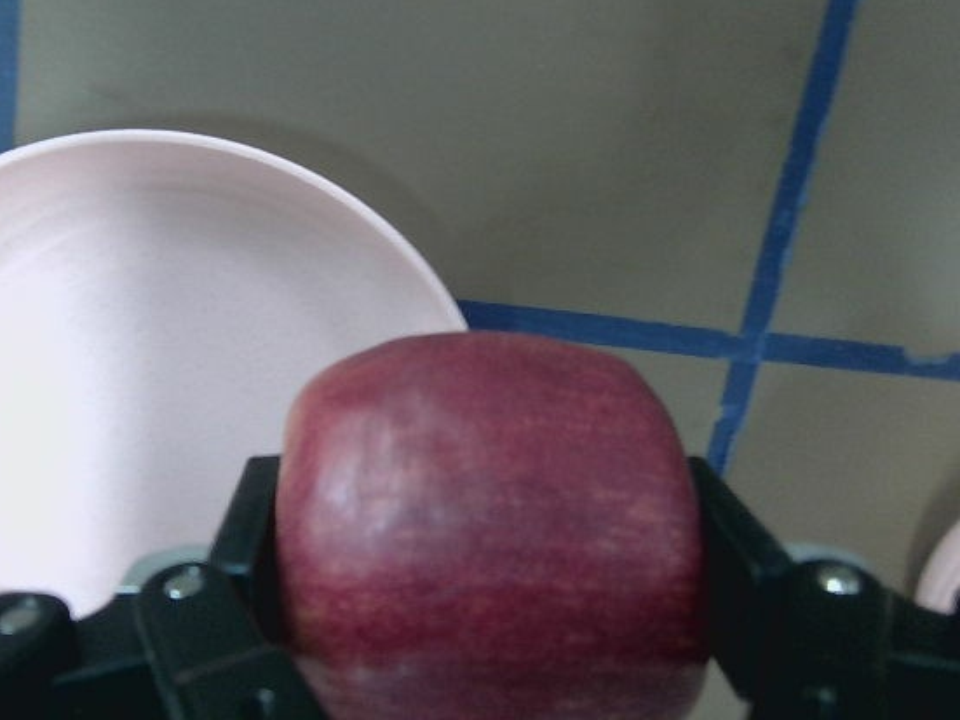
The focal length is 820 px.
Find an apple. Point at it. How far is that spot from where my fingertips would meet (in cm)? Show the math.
Where the fingertips would meet: at (475, 496), depth ≈ 15.9 cm
Apple: at (490, 515), depth ≈ 12.3 cm
Forward = object depth − fingertip depth = 12.3 − 15.9 = -3.6 cm
Right of the fingertips ≈ 0.0 cm
Down from the fingertips ≈ -0.6 cm
Distance = √(forward² + right² + down²) = √((-3.6)² + 0.0² + (-0.6)²) = 3.6 cm
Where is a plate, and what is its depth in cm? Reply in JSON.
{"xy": [91, 326], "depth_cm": 24.9}
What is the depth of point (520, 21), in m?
0.24
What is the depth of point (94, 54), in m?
0.23
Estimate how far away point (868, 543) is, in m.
0.29
